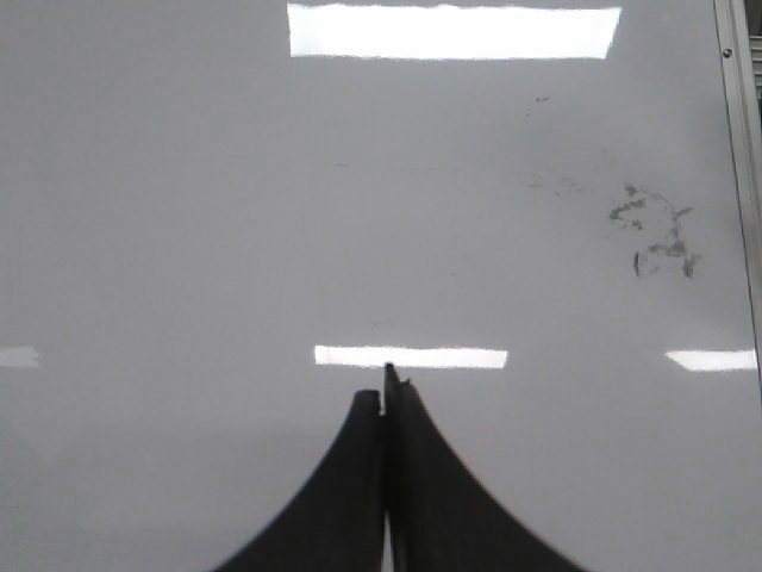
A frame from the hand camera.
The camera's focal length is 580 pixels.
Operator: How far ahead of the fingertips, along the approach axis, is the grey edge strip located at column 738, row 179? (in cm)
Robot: 26.8 cm.
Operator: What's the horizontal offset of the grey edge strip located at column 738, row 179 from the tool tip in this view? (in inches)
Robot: 8.6 in right.
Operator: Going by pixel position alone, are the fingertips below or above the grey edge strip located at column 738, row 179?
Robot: Below.
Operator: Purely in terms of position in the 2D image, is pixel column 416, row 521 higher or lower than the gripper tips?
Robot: Lower.
